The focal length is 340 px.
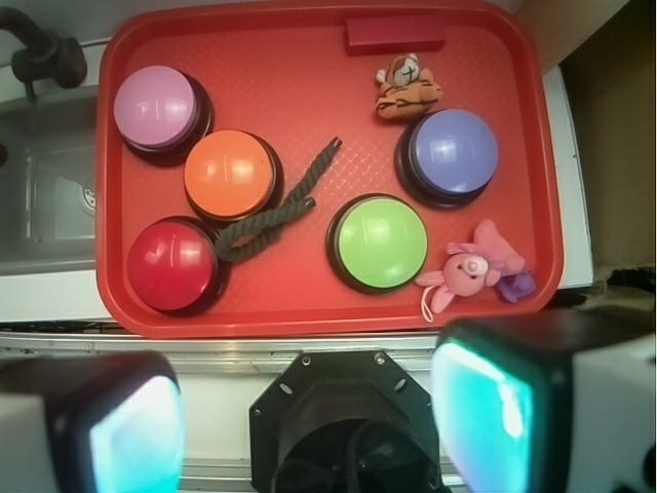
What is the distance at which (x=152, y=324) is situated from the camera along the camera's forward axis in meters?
0.277

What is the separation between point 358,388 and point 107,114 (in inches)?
12.11

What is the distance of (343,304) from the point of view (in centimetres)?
28.7

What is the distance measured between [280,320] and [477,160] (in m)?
0.205

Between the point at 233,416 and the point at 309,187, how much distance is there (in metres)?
0.203

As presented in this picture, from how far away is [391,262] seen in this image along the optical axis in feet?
0.866

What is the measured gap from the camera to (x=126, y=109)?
0.270m

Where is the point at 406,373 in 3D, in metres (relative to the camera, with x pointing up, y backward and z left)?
(-0.095, -0.261, -0.073)

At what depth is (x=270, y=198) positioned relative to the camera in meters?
0.277

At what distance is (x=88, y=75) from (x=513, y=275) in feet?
1.393

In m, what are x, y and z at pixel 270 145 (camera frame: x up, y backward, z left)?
(0.090, -0.287, 0.035)

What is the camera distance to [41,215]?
0.951 ft

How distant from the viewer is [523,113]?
0.302m

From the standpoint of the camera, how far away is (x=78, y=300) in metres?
0.285

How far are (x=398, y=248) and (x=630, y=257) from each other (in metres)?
0.208

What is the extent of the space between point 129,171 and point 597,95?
431 mm

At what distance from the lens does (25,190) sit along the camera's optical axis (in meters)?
0.291

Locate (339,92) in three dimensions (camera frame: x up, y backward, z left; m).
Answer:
(0.142, -0.301, -0.025)
